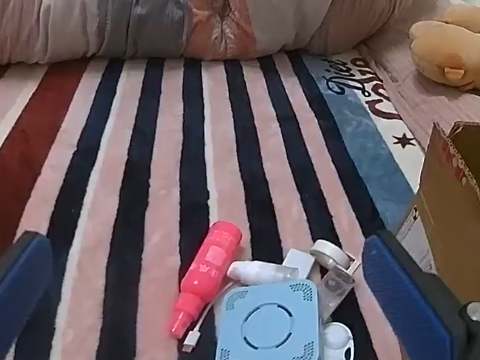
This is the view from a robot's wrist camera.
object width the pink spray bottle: 3.4 cm
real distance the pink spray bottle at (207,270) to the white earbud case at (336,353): 13.5 cm
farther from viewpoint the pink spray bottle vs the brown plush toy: The brown plush toy
